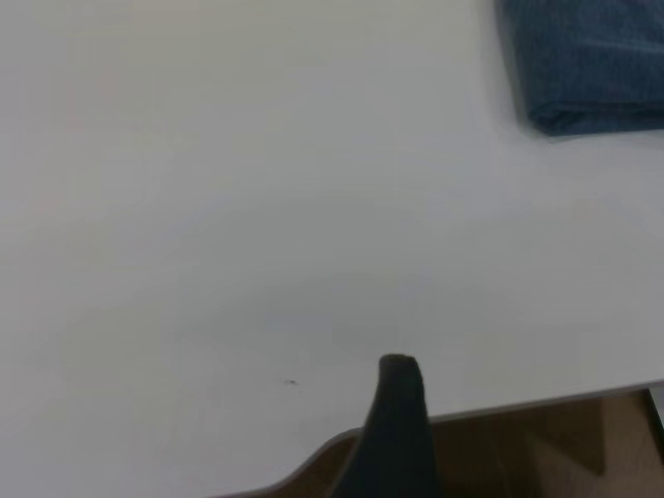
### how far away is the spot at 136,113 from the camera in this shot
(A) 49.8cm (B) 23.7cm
A

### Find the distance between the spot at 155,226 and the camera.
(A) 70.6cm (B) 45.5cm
B

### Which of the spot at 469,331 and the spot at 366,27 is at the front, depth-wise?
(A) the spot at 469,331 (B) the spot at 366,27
A

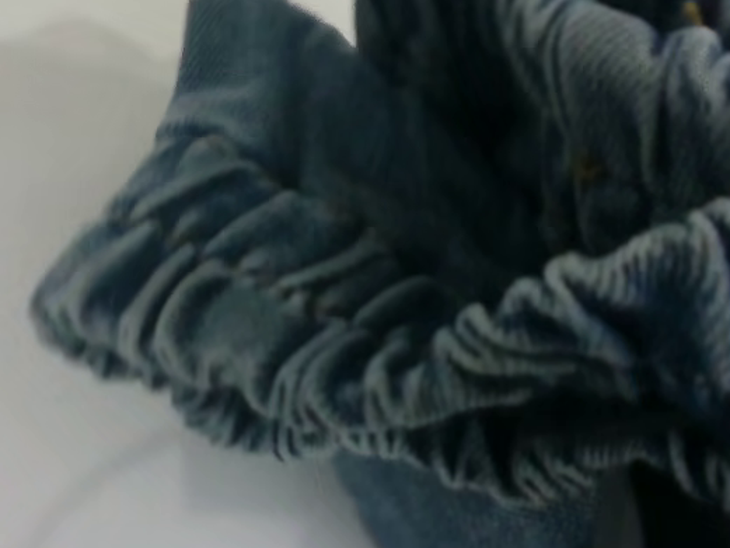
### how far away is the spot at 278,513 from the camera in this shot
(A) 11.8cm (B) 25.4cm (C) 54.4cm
B

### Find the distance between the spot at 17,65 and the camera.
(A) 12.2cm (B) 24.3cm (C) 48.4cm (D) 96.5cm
B

